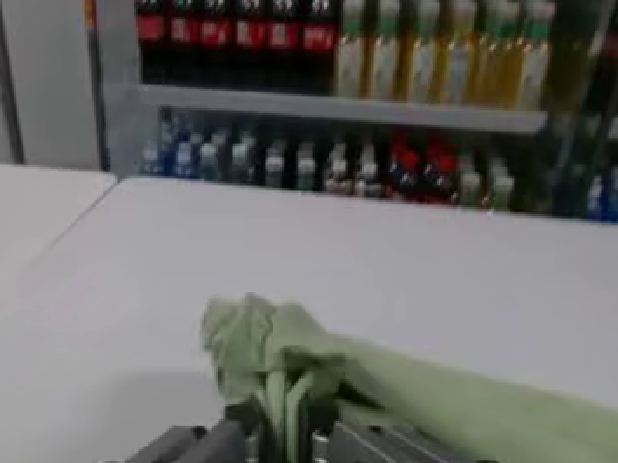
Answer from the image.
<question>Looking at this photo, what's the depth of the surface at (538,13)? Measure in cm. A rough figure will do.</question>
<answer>119 cm</answer>
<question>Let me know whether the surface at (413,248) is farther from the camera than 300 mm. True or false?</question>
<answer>true</answer>
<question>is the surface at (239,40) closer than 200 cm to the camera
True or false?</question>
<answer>true</answer>
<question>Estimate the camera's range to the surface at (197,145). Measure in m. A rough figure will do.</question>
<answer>1.37 m</answer>
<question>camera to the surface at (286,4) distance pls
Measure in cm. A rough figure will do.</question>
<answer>120 cm</answer>
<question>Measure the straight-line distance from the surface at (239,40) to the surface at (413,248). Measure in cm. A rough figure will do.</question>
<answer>86 cm</answer>
